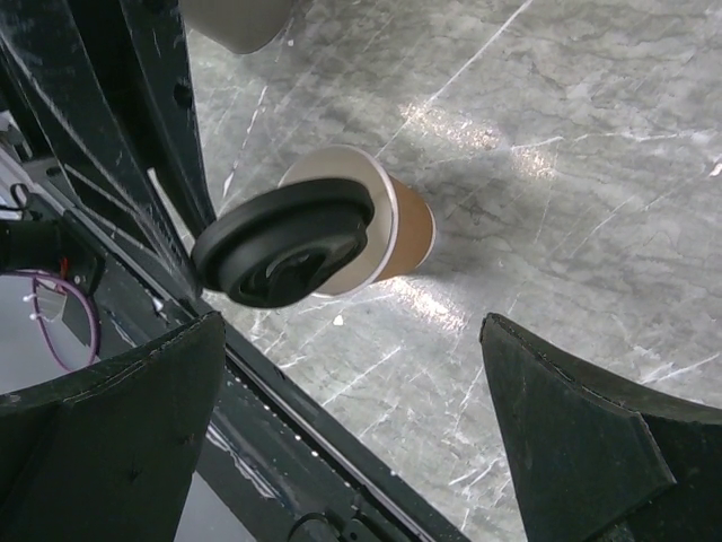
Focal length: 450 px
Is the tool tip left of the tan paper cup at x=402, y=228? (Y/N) Y
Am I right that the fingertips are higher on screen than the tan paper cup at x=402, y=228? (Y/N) N
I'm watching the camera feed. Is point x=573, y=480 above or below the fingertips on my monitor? below
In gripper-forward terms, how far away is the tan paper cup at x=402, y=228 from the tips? ~0.093 m
